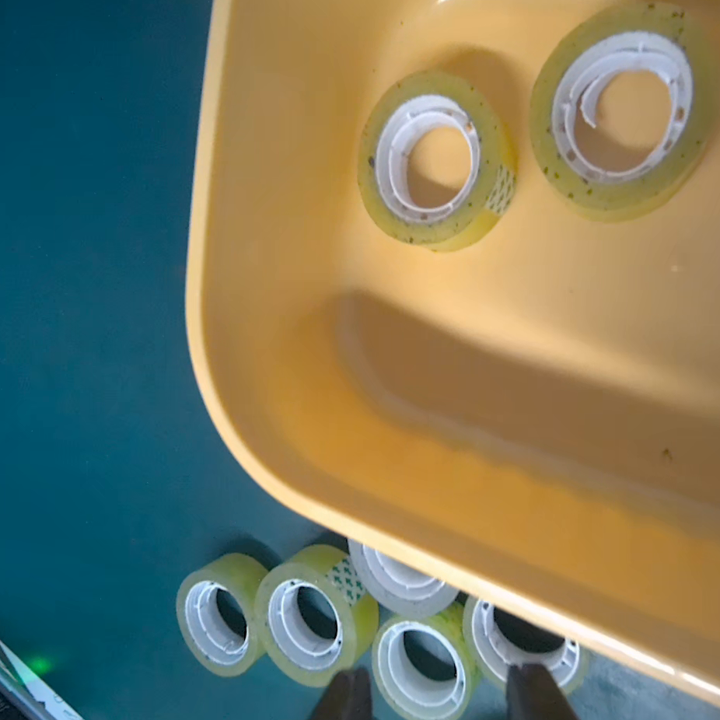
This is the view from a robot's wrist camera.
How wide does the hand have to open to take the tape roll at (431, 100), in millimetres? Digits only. 49
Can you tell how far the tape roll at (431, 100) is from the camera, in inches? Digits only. 6.1
